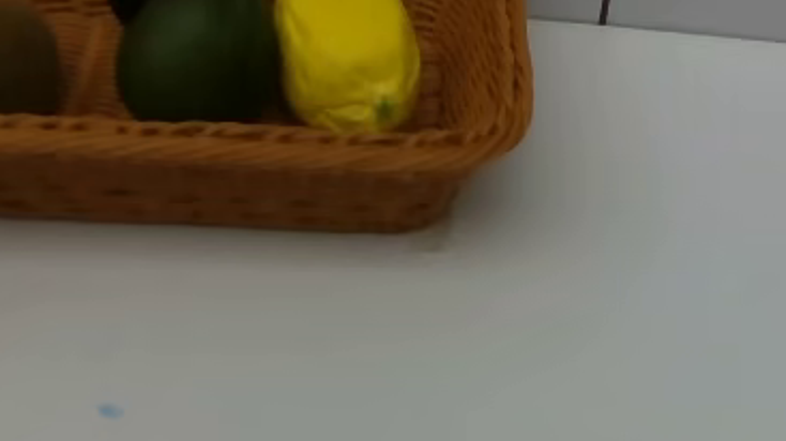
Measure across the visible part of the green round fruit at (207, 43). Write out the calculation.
True size: about 6.3 cm
Edges: (121, 43), (275, 43)
Apparent size = 275 - 121 = 154 px
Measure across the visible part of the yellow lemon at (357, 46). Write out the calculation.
True size: about 5.7 cm
Edges: (284, 57), (413, 38)
Apparent size = sqrt((413 - 284)^2 + (57 - 38)^2) = 130 px
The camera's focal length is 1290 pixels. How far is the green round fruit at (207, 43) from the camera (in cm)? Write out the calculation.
Depth = focal length * true size / apparent size = 1290 * 6.3 / 154 = 52.8 cm
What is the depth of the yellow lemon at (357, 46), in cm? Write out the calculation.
Depth = focal length * true size / apparent size = 1290 * 5.7 / 130 = 56.6 cm
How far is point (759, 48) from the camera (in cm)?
69.0
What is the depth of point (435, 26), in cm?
64.8
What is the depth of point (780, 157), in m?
0.624
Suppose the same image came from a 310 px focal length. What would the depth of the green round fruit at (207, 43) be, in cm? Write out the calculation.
Depth = focal length * true size / apparent size = 310 * 6.3 / 154 = 12.7 cm
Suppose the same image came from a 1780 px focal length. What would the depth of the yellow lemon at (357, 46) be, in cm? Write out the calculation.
Depth = focal length * true size / apparent size = 1780 * 5.7 / 130 = 78.0 cm
